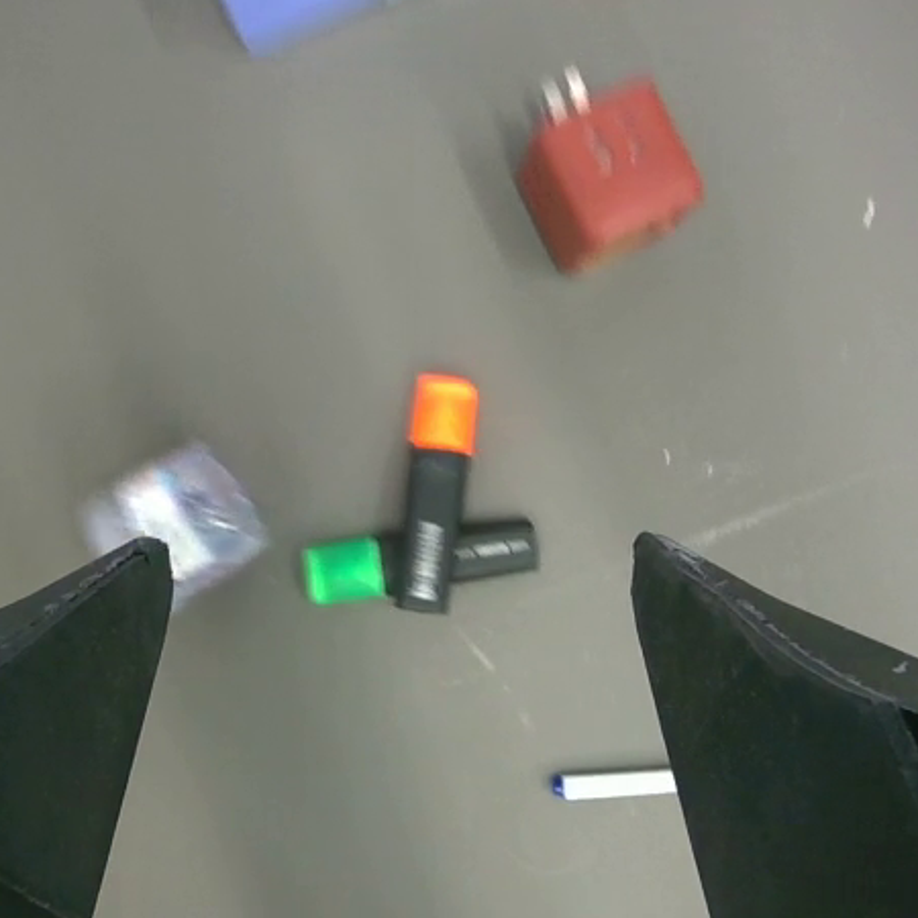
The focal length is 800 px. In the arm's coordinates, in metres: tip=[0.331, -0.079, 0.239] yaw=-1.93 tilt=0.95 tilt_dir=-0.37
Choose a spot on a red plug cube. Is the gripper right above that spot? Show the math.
Red plug cube: pixel (610, 182)
Going straight down, the gripper lands at: (397, 529)
Gap right in the image ≈ 0.089 m
Gap up in the image ≈ 0.141 m
Image right, in the arm's axes = (cos(yaw), sin(yaw)) = (cos(-1.93), sin(-1.93)) = (-0.352, -0.936)
Image up, in the arm's axes = (-sin(yaw), cos(yaw)) = (0.936, -0.352)
Move = gap right · image right + gap up · image up = 0.089 · (-0.352, -0.936) + 0.141 · (0.936, -0.352) = (0.101, -0.133) m
Target = tip + move = (0.331, -0.079) + (0.101, -0.133) = (0.432, -0.212) m
Length of the move = √(0.101² + (-0.133)²) = 0.167 m
Lined up (within 0.02 m)? 0.167 ≥ 0.02, so no
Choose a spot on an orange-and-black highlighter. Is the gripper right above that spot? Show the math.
Orange-and-black highlighter: pixel (443, 429)
Going straight down, the gripper lands at: (397, 529)
Gap right in the image ≈ 0.022 m
Gap up in the image ≈ 0.044 m
Image right, in the arm's axes = (cos(yaw), sin(yaw)) = (cos(-1.93), sin(-1.93)) = (-0.352, -0.936)
Image up, in the arm's axes = (-sin(yaw), cos(yaw)) = (0.936, -0.352)
Move = gap right · image right + gap up · image up = 0.022 · (-0.352, -0.936) + 0.044 · (0.936, -0.352) = (0.033, -0.036) m
Target = tip + move = (0.331, -0.079) + (0.033, -0.036) = (0.364, -0.115) m
Length of the move = √(0.033² + (-0.036)²) = 0.049 m
Lined up (within 0.02 m)? 0.049 ≥ 0.02, so no
